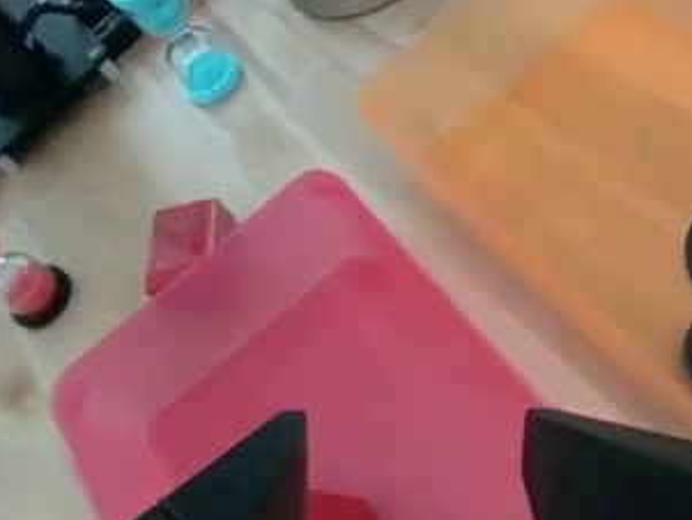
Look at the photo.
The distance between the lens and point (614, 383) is 34.2 cm.
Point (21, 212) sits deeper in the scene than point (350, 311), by 14.6 cm.
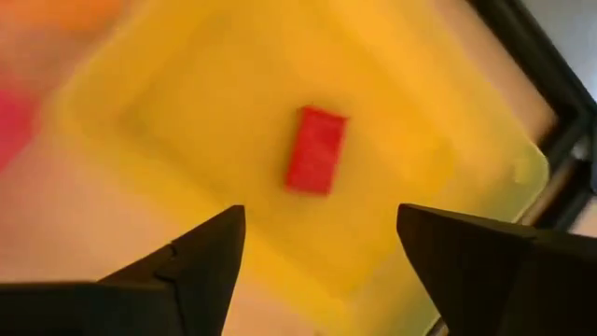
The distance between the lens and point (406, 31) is 24.2 cm.
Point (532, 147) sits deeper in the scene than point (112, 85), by 7.2 cm.
